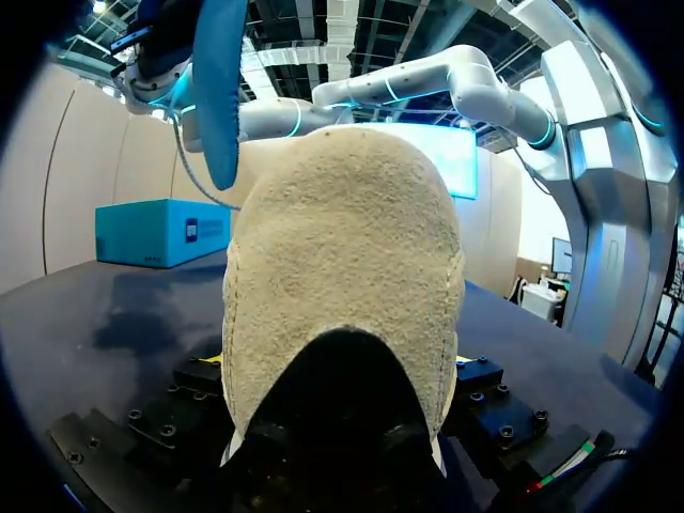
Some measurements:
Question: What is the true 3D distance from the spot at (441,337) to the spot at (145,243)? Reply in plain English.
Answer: My estimate is 52.0 cm.

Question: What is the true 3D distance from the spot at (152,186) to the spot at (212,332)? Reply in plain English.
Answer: My estimate is 241.9 cm.

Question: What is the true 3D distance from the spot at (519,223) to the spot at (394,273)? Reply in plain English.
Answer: My estimate is 329.7 cm.

